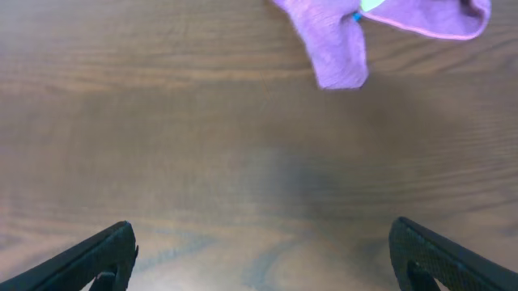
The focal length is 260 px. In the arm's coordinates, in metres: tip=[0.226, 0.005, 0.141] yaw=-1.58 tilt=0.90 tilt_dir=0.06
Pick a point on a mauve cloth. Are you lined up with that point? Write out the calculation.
Mauve cloth: at (448, 19)
Spot straight below the gripper: (271, 262)
Error right in the picture: about 0.221 m
Error up in the picture: about 0.266 m
Picture right, in the arm's axes = (cos(yaw), sin(yaw)) = (cos(-1.58), sin(-1.58)) = (-0.009, -1.000)
Picture up, in the arm's axes = (-sin(yaw), cos(yaw)) = (1.000, -0.009)
Move = error right * picture right + error up * picture up = 0.221 * (-0.009, -1.000) + 0.266 * (1.000, -0.009) = (0.264, -0.223) m
New position = tip + move = (0.226, 0.005) + (0.264, -0.223) = (0.490, -0.218) m
Length of the move = sqrt(0.264^2 + (-0.223)^2) = 0.346 m
Lined up (within 0.02 m)? 0.346 >= 0.02, so no
